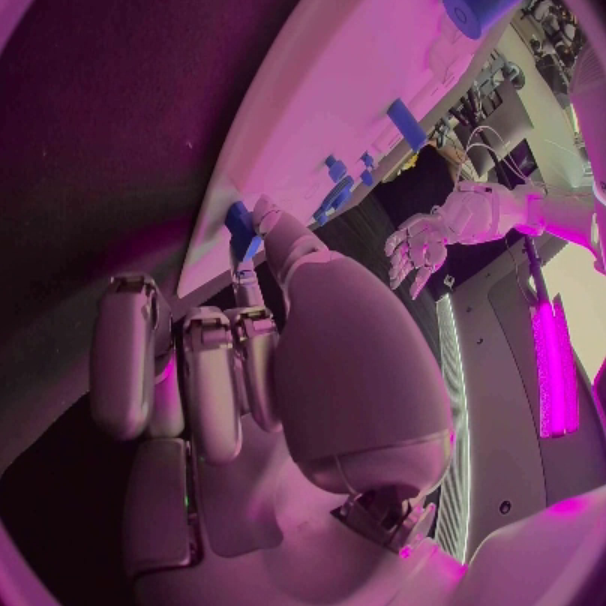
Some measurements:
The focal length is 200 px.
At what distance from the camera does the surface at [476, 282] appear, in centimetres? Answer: 214.2 cm
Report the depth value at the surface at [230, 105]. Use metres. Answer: 0.064 m
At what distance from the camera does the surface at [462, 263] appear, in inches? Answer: 90.5 in
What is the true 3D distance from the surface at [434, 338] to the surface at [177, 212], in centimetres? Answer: 255.5 cm
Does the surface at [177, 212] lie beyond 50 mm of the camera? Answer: yes
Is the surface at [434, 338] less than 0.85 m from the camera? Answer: no
